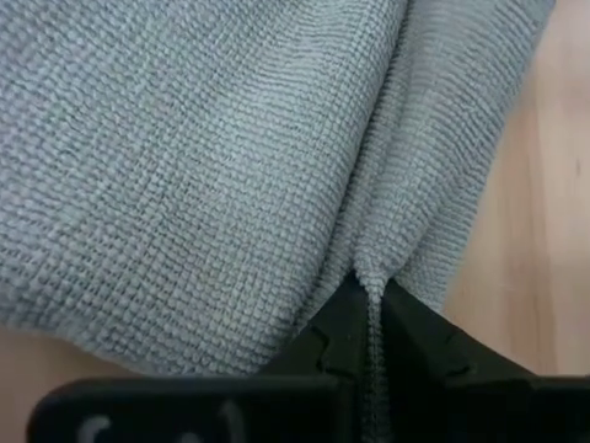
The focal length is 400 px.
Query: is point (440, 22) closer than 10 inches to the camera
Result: yes
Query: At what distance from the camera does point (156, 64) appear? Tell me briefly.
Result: Point (156, 64) lies at roughly 3.3 inches from the camera.
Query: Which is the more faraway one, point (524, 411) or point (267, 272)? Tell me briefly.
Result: Ranking point (524, 411) and point (267, 272) by depth, the farther comes out as point (267, 272).
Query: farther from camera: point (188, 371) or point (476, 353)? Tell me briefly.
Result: Looking at point (188, 371) and point (476, 353), the one further back is point (188, 371).
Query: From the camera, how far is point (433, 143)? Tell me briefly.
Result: The depth of point (433, 143) is 4.3 inches.
